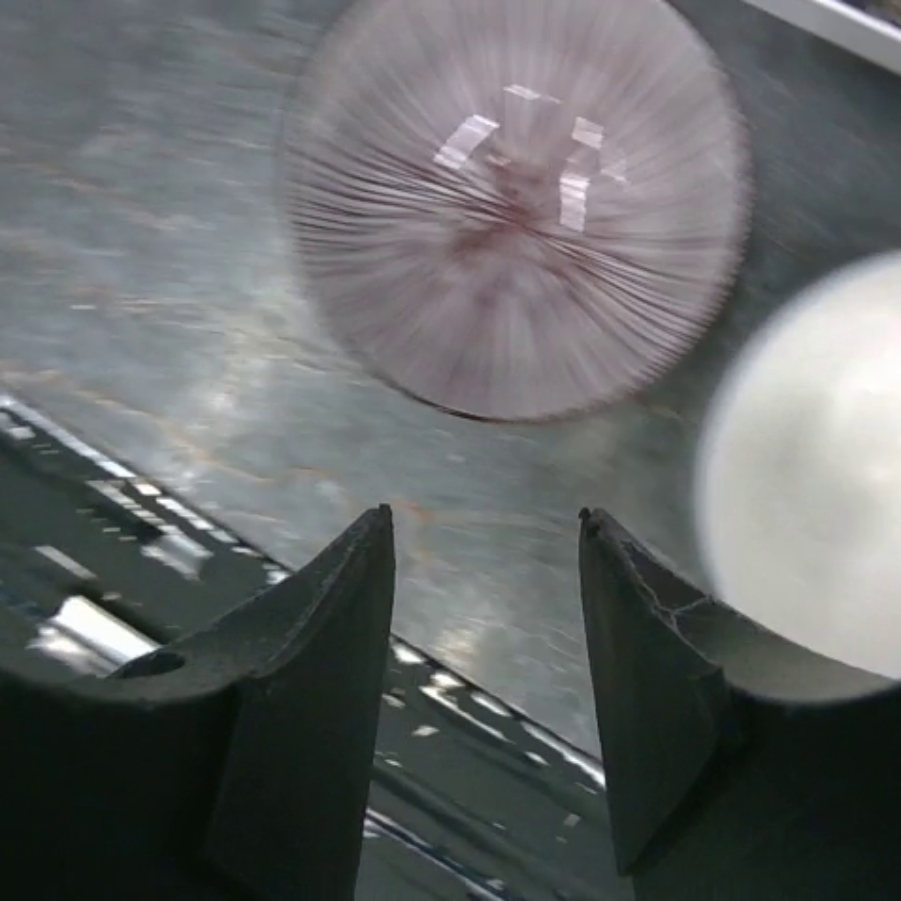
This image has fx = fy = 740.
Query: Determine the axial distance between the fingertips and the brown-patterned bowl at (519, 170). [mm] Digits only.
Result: 130
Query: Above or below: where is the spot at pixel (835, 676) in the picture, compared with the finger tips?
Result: below
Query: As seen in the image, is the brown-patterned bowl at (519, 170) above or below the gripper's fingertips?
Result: above
